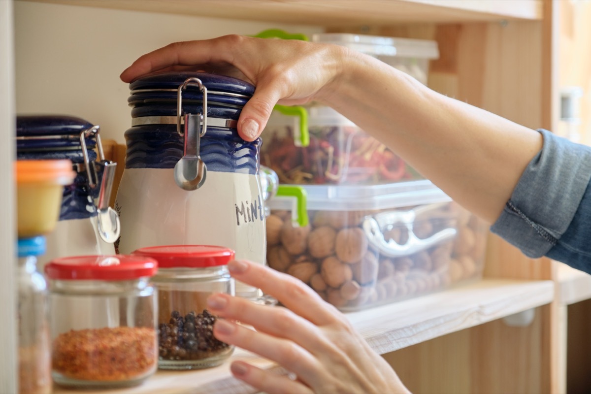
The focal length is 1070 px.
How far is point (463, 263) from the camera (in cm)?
142.3
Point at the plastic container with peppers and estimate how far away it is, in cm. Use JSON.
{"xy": [329, 151], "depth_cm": 128.9}
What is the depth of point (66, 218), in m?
0.910
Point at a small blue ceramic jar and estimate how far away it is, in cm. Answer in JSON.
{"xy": [85, 188], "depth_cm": 92.3}
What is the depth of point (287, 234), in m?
1.258
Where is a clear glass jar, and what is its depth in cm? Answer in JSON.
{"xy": [103, 320], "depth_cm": 85.3}
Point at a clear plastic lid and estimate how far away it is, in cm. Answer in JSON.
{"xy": [364, 196], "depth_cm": 126.1}
